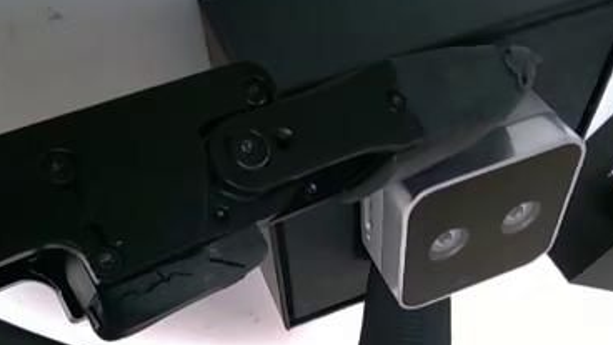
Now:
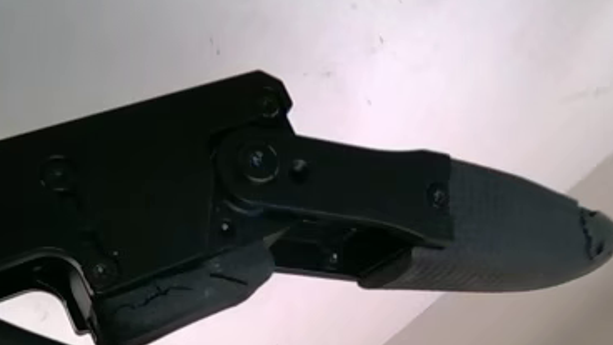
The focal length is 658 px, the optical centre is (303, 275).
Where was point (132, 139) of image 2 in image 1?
on the gripper
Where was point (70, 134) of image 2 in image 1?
on the gripper
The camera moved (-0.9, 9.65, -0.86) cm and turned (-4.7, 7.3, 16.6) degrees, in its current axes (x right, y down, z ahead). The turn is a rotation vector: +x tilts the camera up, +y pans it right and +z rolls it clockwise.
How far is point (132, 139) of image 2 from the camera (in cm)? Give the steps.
Same point in image 1: it moves with the camera, so can't triangulate
Depth ≈ 8.1 cm
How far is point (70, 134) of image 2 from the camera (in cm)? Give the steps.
Same point in image 1: it moves with the camera, so can't triangulate
Depth ≈ 7.8 cm
